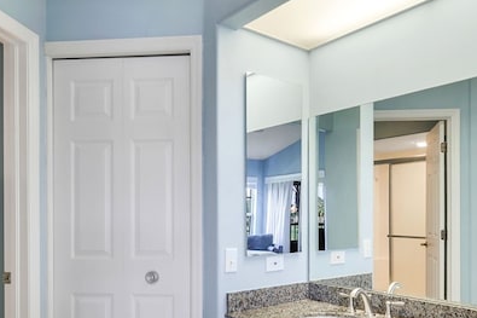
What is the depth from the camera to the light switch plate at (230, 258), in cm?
205.7
